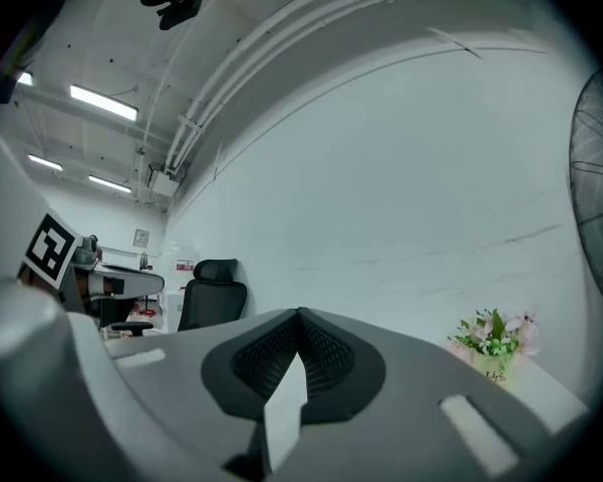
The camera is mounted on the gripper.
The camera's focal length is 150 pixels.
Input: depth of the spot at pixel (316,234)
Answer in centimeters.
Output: 61 centimeters
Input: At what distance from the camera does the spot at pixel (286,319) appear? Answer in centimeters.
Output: 9 centimeters
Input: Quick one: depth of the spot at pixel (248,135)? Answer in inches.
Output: 50 inches
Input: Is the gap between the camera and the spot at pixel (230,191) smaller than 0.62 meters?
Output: no
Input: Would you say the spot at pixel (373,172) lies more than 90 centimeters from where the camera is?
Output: no
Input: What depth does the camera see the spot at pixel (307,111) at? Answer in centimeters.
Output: 82 centimeters
